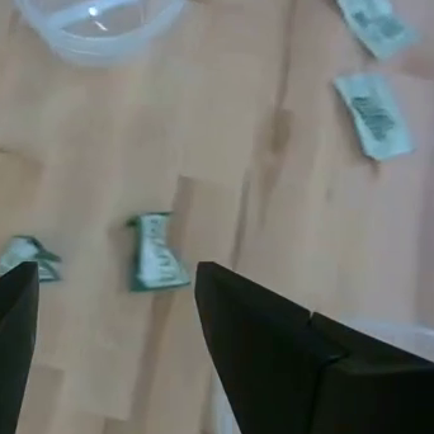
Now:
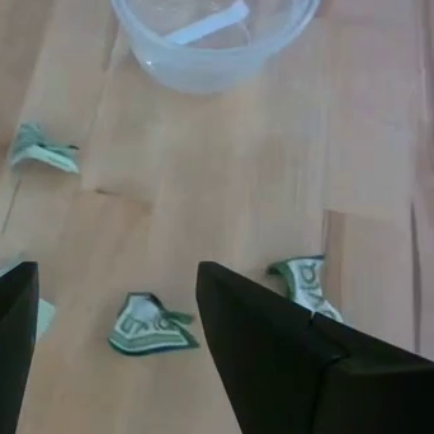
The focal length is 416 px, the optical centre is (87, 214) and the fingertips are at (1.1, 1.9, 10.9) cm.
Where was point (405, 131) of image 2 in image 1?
[253, 114]
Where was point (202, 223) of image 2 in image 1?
[82, 182]
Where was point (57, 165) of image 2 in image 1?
out of view
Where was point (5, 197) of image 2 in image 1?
out of view
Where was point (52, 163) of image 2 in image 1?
out of view
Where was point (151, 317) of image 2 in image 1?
[32, 255]
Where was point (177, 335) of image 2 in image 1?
[44, 270]
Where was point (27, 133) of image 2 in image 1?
out of view
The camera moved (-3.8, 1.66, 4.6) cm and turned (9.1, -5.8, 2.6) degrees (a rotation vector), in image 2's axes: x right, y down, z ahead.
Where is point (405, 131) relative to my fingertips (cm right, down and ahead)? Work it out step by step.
Same point in image 1: (253, 114)
Lens distortion: small
Without the rotation = (253, 114) rotated by (-9.1, 5.8, -2.6) degrees = (295, 170)
Parallax in x = 295 - 405 = -110 px
Pixels from centre = 295 - 87 = 208 px
Depth = (focal length × move right - pixels from centre × move ahead) / parallax = (416 × (-3.8) - 208 × 4.6) / (-110) = (-1580.8 - 956.8) / (-110) = -2537.6 / (-110) = 23.1 cm
Right of the camera ≈ 17.9 cm
Down from the camera ≈ -4.7 cm
From the fingertips = (right, down, depth) - fingertips = (17.9, -4.7, 23.1) - (1.1, 1.9, 10.9) = (16.8, -6.6, 12.2) cm
Is that point where the fingertips would close? no
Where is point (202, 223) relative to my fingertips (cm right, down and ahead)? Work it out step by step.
Same point in image 1: (82, 182)
Lens distortion: small
Without the rotation = (82, 182) rotated by (-9.1, 5.8, -2.6) degrees = (124, 248)
Parallax in x = 124 - 202 = -78 px
Pixels from centre = 124 - 87 = 37 px
Depth = (focal length × move right - pixels from centre × move ahead) / parallax = (416 × (-3.8) - 37 × 4.6) / (-78) = (-1580.8 - 170.2) / (-78) = -1751 / (-78) = 22.4 cm
Right of the camera = (x - centre x) × depth / focal length = (202 - 87) × 22.4 / 416 = 6.2 cm
Down from the camera = (y - centre y) × depth / focal length = (223 - 214) × 22.4 / 416 = 0.5 cm
From the fingertips = (right, down, depth) - fingertips = (6.2, 0.5, 22.4) - (1.1, 1.9, 10.9) = (5.1, -1.4, 11.5) cm
Is that point where the fingertips would close? no
